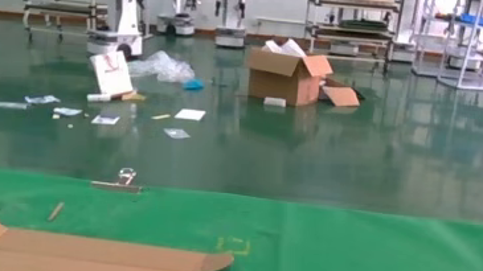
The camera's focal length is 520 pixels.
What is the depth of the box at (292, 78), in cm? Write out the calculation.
Actual span ≈ 55.0 cm
Opposite edges: (249, 74), (319, 82)
Span in pixels = √((319 - 249)² + (82 - 74)²) = 70 px
Depth = focal length · actual span / span in pixels = 520 · 55.0 / 70 = 408.6 cm
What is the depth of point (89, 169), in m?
2.79
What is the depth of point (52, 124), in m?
3.32
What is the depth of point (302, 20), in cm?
554.6
